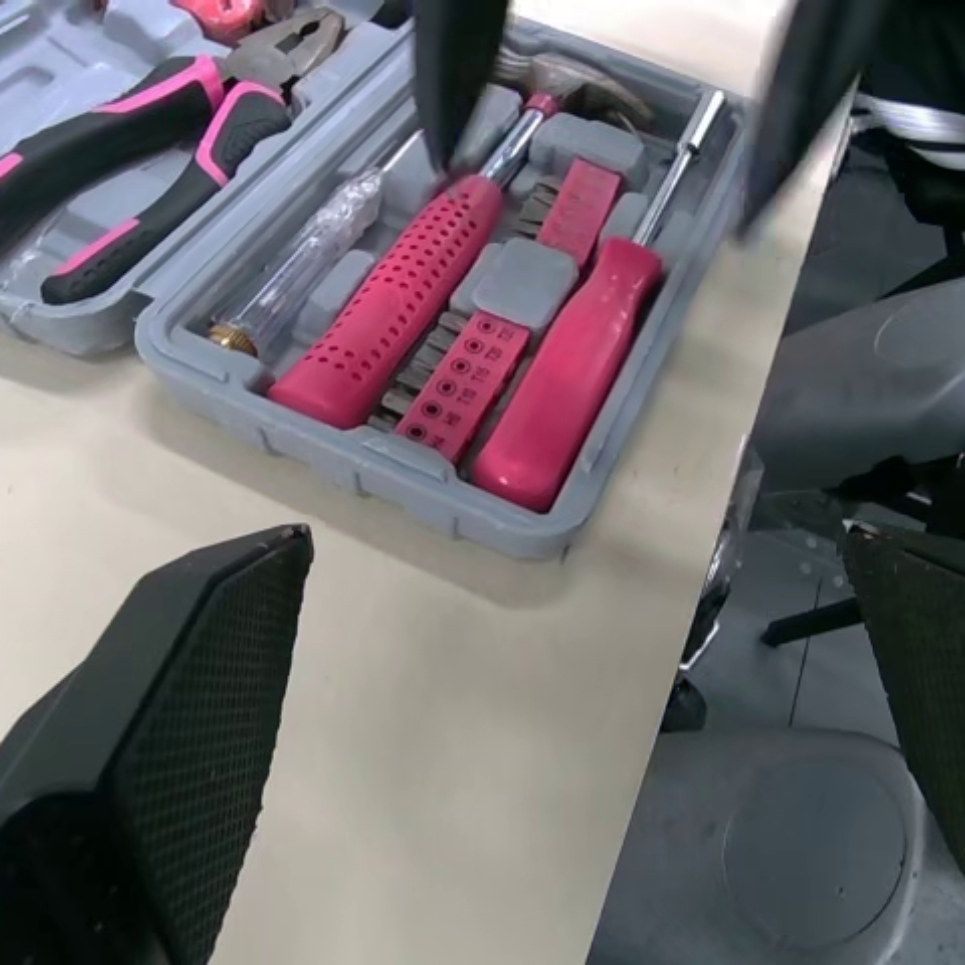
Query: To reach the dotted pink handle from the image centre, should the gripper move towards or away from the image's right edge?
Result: away from
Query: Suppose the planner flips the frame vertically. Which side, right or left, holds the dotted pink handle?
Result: left
